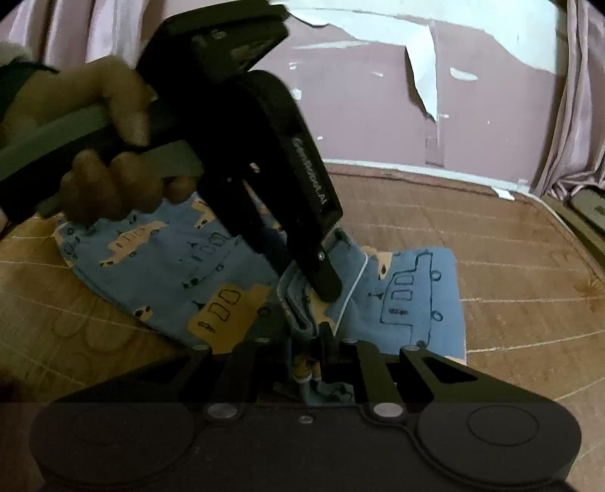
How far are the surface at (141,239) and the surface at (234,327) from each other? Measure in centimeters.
Roughly 16.5 cm.
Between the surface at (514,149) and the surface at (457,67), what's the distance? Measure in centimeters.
Straight line: 23.3 cm.
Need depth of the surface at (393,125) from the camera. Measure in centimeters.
Looks like 47.7 cm.
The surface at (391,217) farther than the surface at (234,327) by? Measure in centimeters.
Close to 16.7 cm.
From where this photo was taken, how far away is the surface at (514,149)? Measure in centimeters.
47.5 cm, roughly.
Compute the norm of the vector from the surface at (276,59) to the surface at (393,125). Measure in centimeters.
Just about 25.1 cm.
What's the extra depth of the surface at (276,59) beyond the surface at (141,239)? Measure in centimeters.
The surface at (276,59) sits 14.3 cm further back.
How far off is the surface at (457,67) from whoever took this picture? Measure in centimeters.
Depth: 38.9 cm.
